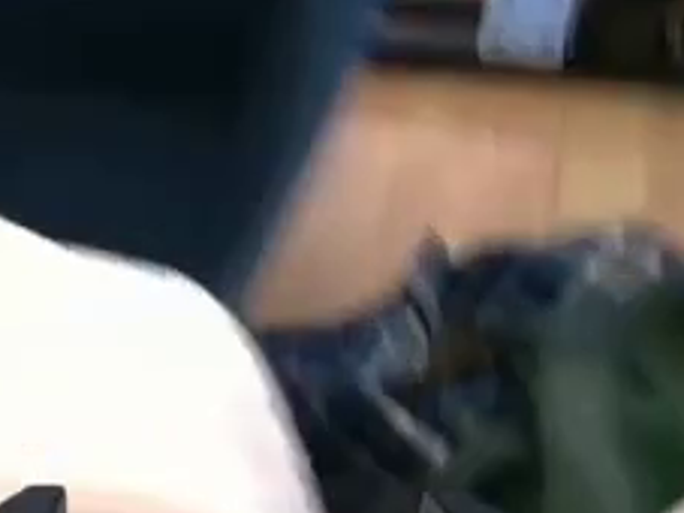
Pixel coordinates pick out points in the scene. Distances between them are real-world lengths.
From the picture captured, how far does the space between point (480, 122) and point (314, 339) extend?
0.233 meters

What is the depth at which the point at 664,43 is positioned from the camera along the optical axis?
67.7 cm

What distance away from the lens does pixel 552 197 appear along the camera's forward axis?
619 millimetres

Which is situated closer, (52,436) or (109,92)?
(52,436)

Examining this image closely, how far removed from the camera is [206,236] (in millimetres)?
519

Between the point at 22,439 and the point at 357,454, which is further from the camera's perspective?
the point at 357,454

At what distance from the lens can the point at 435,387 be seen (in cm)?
40.9

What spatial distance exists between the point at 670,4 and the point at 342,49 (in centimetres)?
39.5

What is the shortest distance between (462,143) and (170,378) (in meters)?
0.479

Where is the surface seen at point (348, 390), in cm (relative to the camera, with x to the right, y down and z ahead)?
(0.1, 5.7, 42.0)

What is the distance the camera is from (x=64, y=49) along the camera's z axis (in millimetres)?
575

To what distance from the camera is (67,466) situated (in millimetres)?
175

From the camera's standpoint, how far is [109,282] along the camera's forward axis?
0.194m

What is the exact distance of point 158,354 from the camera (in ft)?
0.626

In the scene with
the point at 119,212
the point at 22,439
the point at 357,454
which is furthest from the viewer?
the point at 119,212

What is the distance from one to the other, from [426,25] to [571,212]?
0.178 meters

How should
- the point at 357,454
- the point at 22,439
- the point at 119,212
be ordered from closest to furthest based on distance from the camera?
1. the point at 22,439
2. the point at 357,454
3. the point at 119,212

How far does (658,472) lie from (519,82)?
43.8 centimetres

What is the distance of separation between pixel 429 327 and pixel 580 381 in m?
0.141

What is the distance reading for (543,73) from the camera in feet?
2.271

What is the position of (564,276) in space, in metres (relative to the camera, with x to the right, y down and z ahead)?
(0.088, 0.010, 0.429)

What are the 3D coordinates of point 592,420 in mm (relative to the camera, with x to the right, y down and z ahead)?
(68, 47, 289)
